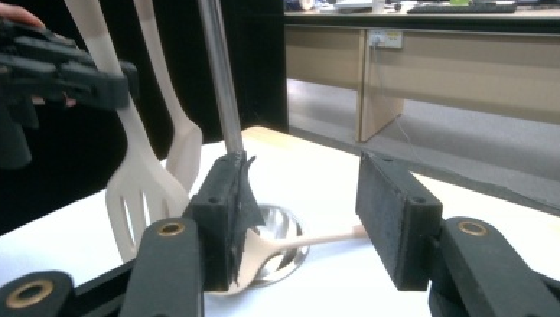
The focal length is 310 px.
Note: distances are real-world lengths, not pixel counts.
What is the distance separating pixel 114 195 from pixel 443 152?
1.953 meters

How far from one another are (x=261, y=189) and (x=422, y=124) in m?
1.978

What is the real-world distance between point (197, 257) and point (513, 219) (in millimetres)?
500

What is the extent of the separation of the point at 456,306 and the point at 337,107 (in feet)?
8.383

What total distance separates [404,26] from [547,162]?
1.261 metres

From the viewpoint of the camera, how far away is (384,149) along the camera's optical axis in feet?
6.381

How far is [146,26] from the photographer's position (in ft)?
0.897

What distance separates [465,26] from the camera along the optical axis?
3.168 feet

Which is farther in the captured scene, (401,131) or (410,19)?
(401,131)

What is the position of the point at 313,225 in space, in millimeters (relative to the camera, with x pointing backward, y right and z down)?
(-423, 45, 90)

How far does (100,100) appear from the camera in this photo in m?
0.200

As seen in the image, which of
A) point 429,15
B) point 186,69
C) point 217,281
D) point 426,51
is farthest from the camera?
point 426,51

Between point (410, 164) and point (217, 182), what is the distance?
1.855 metres

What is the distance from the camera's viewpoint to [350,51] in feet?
5.824

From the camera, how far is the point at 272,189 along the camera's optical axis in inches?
19.65

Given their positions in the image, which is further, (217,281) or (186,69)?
(186,69)

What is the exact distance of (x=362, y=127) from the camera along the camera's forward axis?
1979 millimetres

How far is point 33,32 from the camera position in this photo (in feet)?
0.724

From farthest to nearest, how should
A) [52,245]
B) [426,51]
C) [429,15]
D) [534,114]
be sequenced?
[426,51] > [534,114] > [429,15] > [52,245]

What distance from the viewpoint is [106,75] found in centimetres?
19.3

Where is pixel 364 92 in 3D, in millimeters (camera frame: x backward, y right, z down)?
(-1856, 498, -388)

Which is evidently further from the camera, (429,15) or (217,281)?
(429,15)

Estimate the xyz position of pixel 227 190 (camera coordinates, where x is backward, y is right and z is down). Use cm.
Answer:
(-8.1, -1.4, 0.8)
